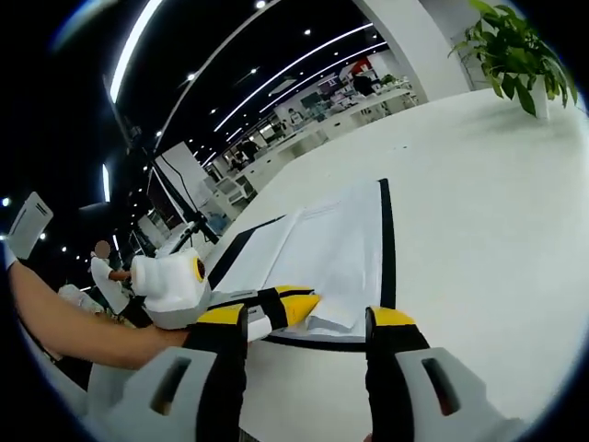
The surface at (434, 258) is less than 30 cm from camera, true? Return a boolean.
true
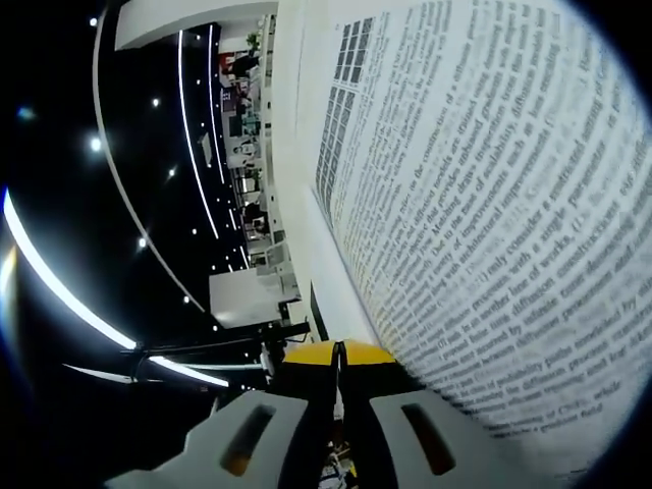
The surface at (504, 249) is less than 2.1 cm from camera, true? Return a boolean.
false
